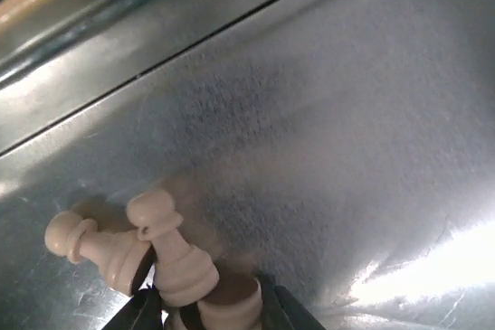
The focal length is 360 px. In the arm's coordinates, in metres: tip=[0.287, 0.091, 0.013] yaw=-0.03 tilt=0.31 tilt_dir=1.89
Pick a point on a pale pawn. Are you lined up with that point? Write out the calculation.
Pale pawn: pixel (122, 259)
Where the gripper would land: (212, 306)
Error right in the picture: about -0.022 m
Error up in the picture: about 0.016 m
Picture right, in the arm's axes = (cos(yaw), sin(yaw)) = (cos(-0.03), sin(-0.03)) = (1.000, -0.030)
Picture up, in the arm's axes = (-sin(yaw), cos(yaw)) = (0.030, 1.000)
Move = error right * picture right + error up * picture up = -0.022 * (1.000, -0.030) + 0.016 * (0.030, 1.000) = (-0.022, 0.017) m
New position = tip + move = (0.287, 0.091) + (-0.022, 0.017) = (0.265, 0.108) m
Distance to move = sqrt((-0.022)^2 + 0.017^2) = 0.028 m
Lined up (within 0.02 m)? 0.028 >= 0.02, so no
